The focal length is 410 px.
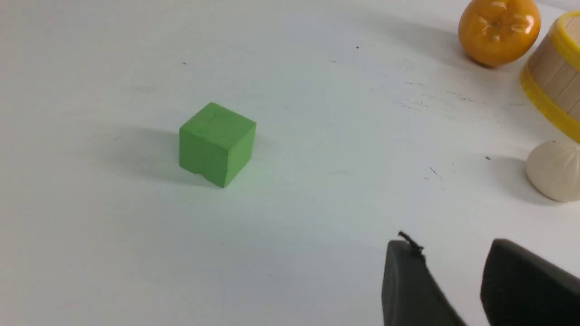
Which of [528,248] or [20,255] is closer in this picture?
[20,255]

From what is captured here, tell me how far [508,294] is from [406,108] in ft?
0.975

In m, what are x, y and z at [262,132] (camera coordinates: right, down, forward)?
(-0.023, -0.028, 0.317)

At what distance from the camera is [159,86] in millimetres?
331

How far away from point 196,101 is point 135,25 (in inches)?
4.84

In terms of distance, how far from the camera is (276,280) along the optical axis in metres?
0.231

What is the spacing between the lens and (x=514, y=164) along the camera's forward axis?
35.3cm

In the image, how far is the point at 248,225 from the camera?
0.830 ft

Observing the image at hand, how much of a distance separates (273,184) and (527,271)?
0.196 m

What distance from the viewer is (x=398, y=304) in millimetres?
88

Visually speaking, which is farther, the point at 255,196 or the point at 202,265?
the point at 255,196

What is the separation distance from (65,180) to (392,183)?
0.219 metres

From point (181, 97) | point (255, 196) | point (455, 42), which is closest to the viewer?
point (255, 196)

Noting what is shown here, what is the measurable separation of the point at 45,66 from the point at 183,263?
0.682 feet

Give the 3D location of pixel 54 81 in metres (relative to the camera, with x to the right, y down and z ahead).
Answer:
(-0.179, -0.066, 0.310)

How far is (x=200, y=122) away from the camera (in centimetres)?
25.5

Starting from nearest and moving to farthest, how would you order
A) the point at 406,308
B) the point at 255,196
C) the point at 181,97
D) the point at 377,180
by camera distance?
the point at 406,308 < the point at 255,196 < the point at 377,180 < the point at 181,97

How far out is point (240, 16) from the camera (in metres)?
0.442

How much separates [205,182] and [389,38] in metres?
0.311

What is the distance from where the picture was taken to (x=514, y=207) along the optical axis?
12.33 inches

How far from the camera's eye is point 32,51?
0.329m

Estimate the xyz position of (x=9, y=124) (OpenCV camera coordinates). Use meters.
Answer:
(-0.187, -0.029, 0.271)
